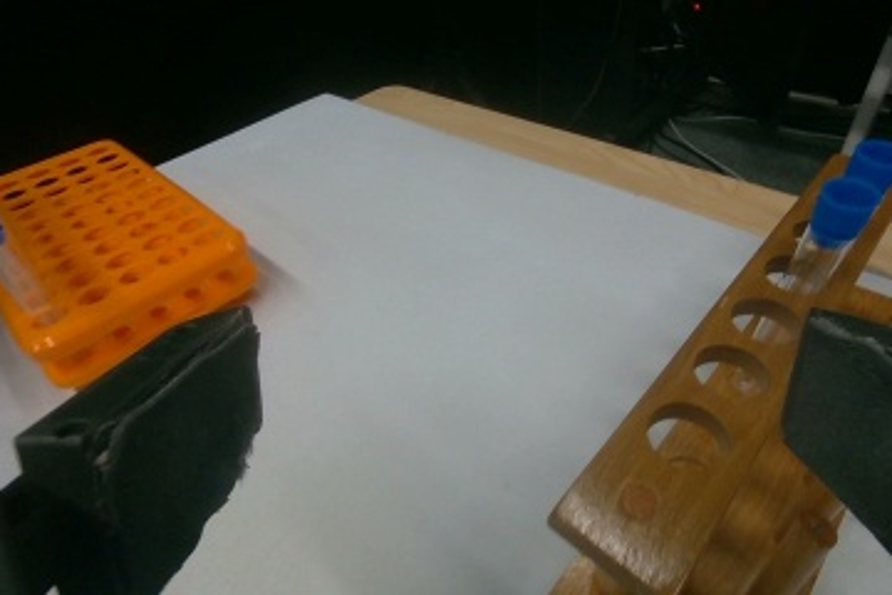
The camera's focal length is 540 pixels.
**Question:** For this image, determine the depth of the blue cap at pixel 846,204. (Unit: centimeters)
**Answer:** 17.3 centimeters.

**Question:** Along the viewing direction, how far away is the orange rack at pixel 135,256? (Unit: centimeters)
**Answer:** It's about 31.9 centimeters away.

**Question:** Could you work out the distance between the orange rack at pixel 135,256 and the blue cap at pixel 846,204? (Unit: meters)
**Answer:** Somewhere around 0.352 meters.

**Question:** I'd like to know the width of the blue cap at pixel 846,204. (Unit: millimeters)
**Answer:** Approximately 16 millimeters.

